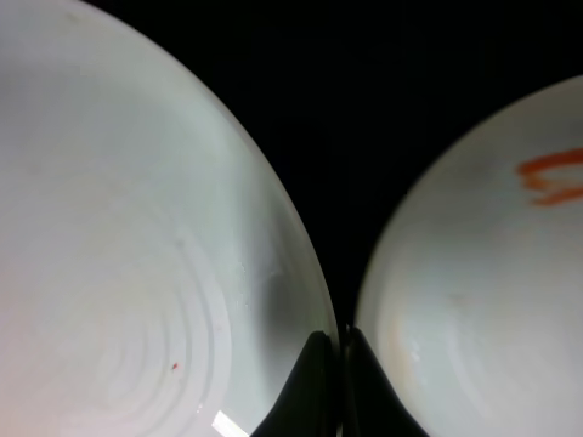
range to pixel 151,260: 5 inches
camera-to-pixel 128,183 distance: 5 inches
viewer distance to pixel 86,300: 5 inches
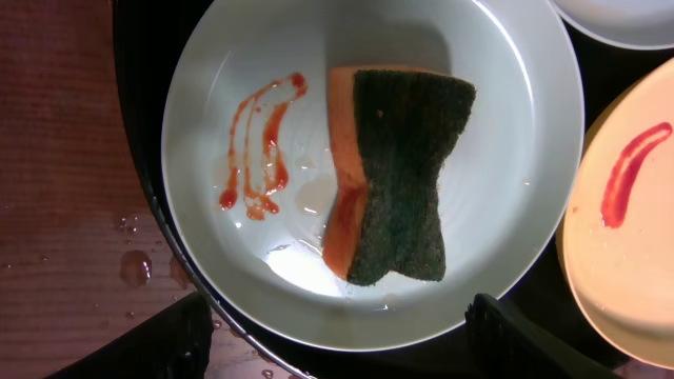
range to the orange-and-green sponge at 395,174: 5 inches
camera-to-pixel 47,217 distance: 6 inches
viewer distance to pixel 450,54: 6 inches
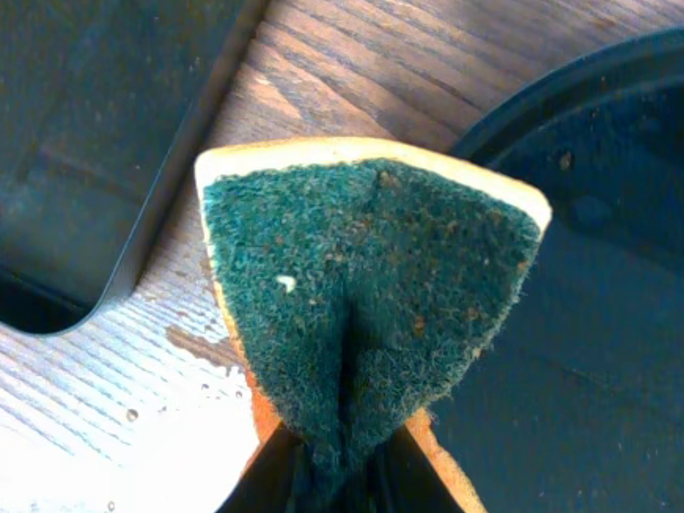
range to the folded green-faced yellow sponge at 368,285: 3 inches
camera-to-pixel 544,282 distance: 9 inches
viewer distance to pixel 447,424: 9 inches
